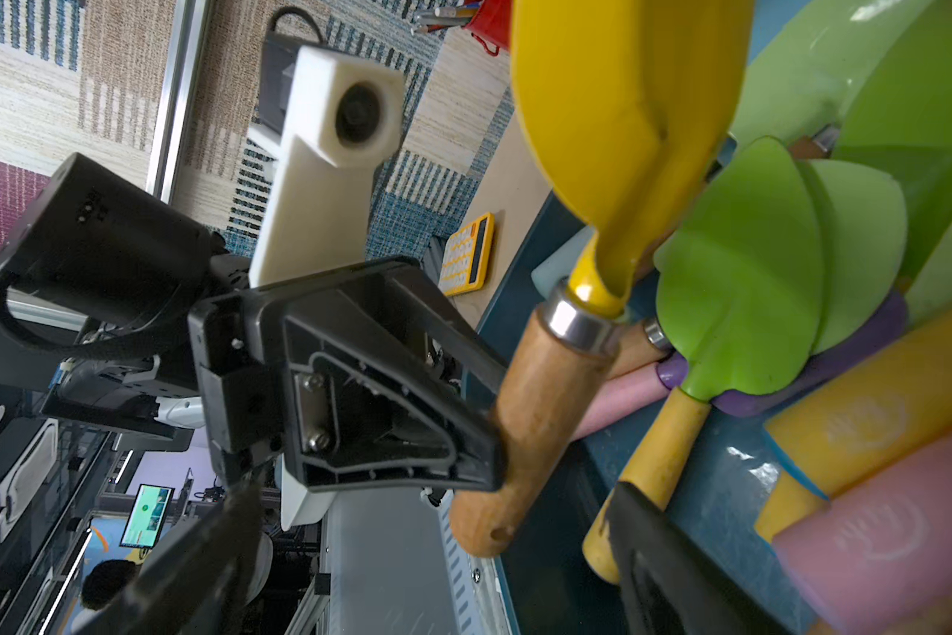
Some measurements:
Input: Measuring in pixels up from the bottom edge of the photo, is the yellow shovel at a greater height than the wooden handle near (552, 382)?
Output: yes
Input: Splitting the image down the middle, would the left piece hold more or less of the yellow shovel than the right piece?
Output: less
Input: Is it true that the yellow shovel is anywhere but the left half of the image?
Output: yes
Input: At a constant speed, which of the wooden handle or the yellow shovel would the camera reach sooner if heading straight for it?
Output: the yellow shovel
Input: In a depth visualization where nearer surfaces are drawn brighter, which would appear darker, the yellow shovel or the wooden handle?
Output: the wooden handle
